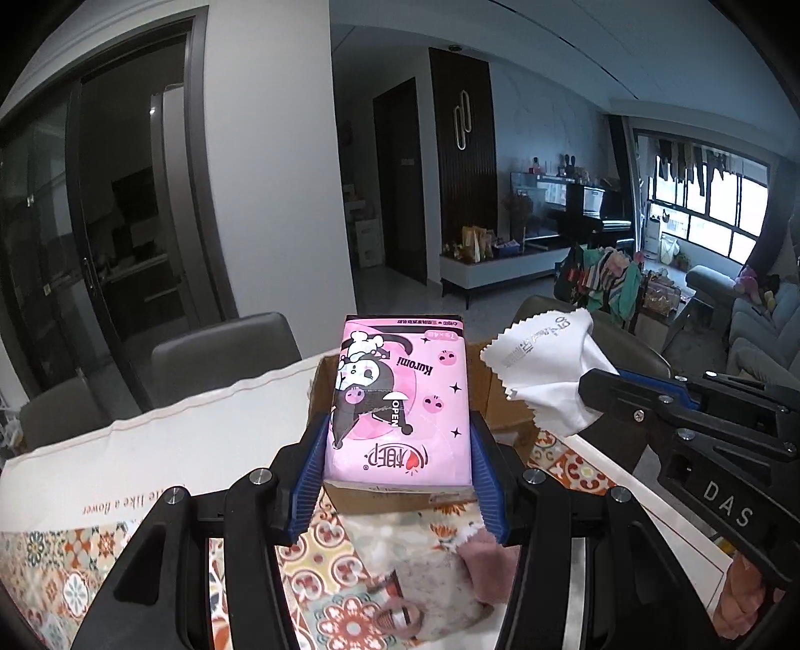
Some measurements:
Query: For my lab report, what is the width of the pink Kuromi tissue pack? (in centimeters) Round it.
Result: 5 cm wide.
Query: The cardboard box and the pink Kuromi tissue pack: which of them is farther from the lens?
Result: The cardboard box is deeper.
